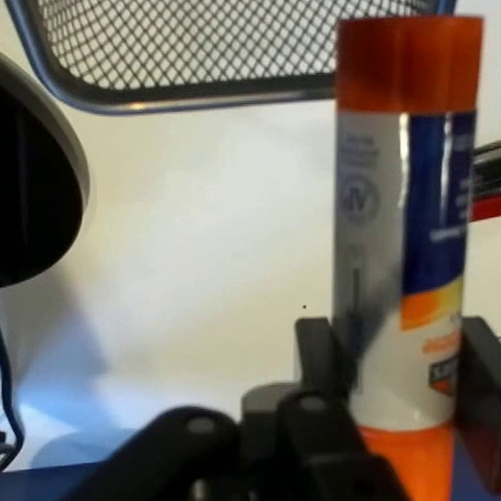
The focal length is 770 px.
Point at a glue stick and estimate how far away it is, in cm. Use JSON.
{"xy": [407, 58], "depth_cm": 12.8}
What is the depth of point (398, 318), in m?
0.14
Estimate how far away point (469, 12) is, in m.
0.31
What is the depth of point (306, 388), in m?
0.13
